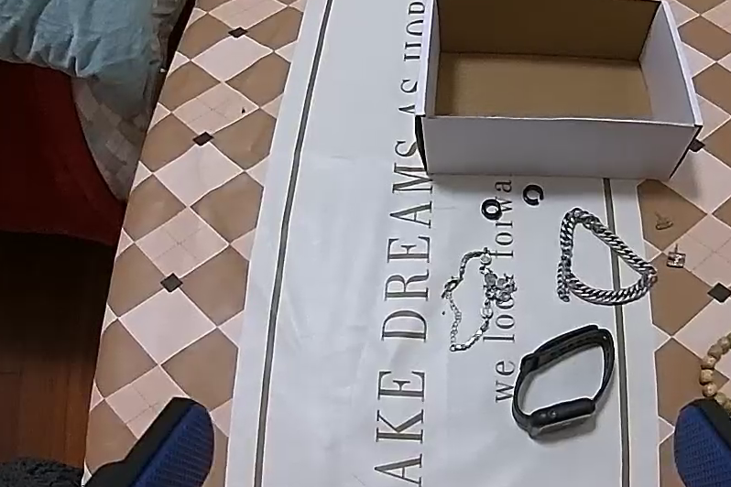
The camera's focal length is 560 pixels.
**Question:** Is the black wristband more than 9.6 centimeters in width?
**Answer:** no

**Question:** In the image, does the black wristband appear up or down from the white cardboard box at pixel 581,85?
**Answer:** down

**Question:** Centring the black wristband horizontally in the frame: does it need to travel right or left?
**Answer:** left

